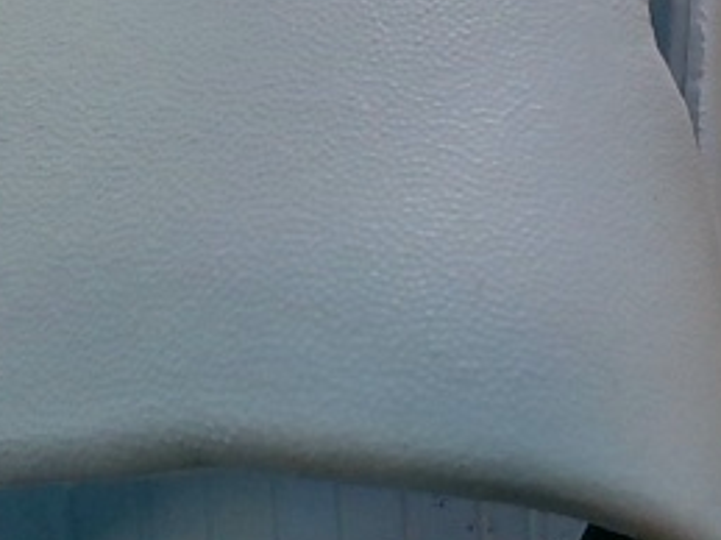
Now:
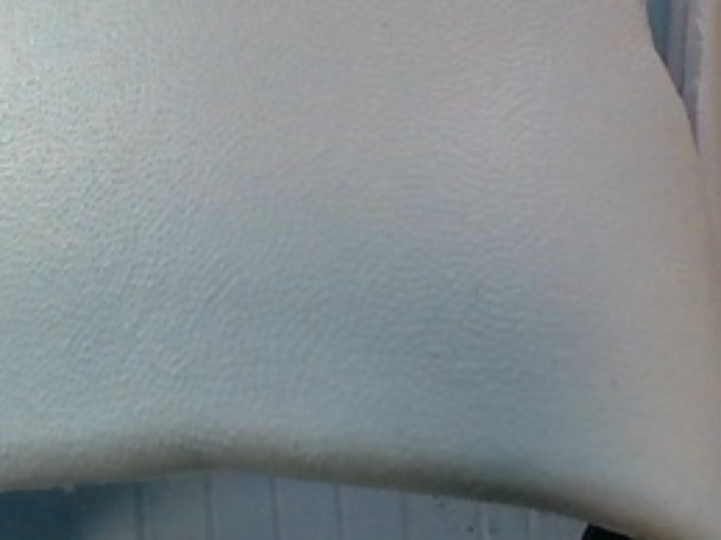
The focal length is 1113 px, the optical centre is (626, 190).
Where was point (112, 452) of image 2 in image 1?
on the gripper
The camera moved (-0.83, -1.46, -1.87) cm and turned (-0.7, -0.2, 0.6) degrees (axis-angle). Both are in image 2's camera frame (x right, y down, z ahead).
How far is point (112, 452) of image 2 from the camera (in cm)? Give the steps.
In image 1: it moves with the camera, so can't triangulate
Depth: about 6.7 cm
